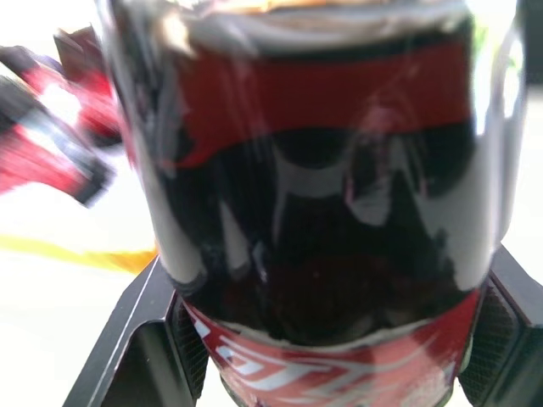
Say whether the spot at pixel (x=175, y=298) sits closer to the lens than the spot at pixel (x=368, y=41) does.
No

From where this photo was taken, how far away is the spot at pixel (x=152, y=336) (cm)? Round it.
6

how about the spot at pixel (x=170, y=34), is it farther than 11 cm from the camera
No

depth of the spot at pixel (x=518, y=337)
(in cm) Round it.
6

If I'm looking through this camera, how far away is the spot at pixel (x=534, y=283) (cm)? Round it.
6

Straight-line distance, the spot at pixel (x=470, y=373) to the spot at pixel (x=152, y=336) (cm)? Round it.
6

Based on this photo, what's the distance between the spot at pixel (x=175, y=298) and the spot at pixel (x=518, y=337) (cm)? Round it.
6

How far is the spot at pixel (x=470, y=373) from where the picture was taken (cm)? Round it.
7

